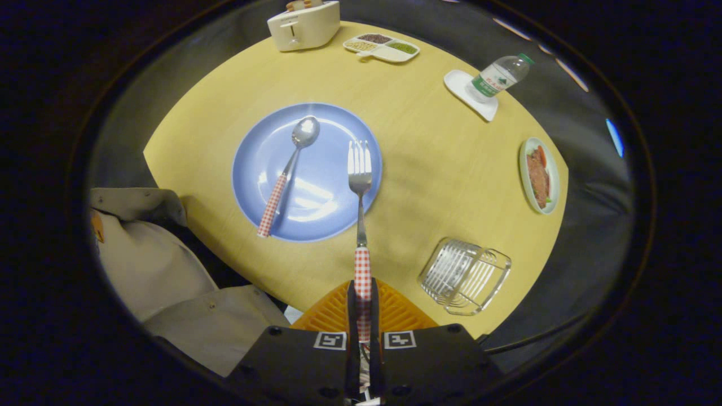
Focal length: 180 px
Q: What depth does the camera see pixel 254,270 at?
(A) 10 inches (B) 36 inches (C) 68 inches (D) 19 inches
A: A
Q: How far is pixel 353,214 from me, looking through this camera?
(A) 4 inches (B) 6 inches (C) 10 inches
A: C
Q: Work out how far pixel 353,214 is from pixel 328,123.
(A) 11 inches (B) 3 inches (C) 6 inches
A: C
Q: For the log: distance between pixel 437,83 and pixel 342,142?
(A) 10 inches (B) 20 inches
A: A
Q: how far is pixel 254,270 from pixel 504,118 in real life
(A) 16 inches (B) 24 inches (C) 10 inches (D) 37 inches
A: B
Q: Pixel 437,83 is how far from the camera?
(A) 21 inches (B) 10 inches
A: B
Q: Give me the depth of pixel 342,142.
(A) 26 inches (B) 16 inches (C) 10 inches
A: C
